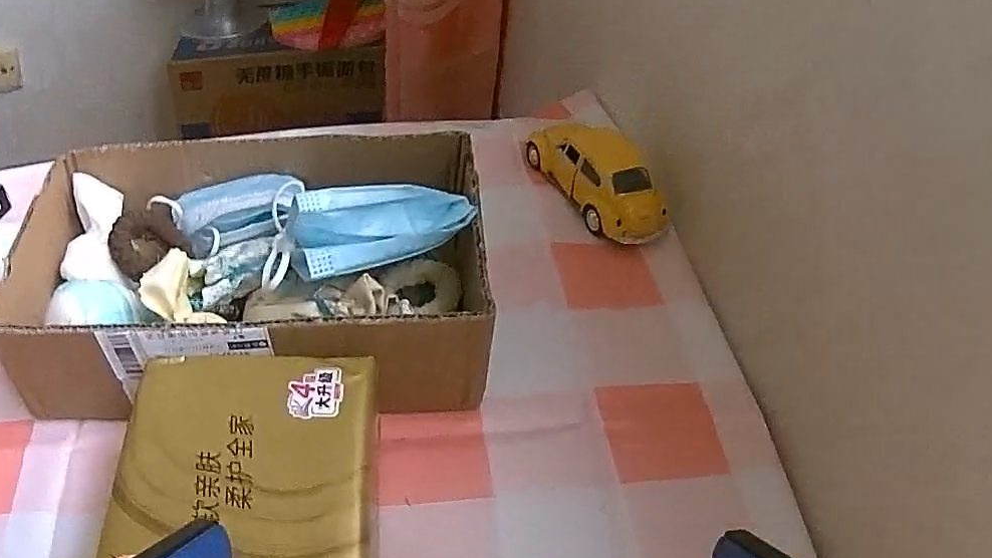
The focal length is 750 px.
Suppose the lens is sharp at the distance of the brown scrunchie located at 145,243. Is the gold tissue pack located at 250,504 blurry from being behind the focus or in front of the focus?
in front of the focus
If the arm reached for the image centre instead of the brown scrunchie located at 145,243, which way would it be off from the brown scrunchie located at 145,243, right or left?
right
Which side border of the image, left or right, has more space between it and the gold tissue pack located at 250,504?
right
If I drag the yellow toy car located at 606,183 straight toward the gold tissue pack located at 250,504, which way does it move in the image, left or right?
left
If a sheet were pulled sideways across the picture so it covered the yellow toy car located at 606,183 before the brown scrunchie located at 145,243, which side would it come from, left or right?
right
